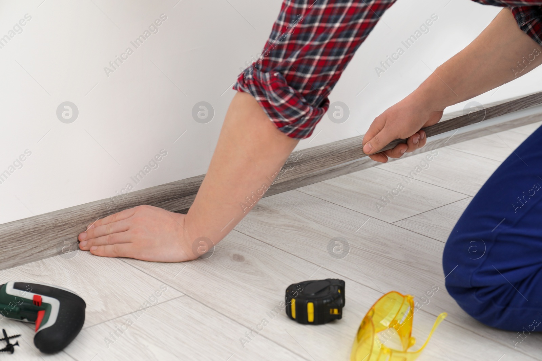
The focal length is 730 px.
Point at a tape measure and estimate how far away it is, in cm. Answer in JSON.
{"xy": [315, 301], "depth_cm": 99.6}
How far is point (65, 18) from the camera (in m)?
1.086
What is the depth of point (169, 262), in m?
1.141
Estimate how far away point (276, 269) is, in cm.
113.8
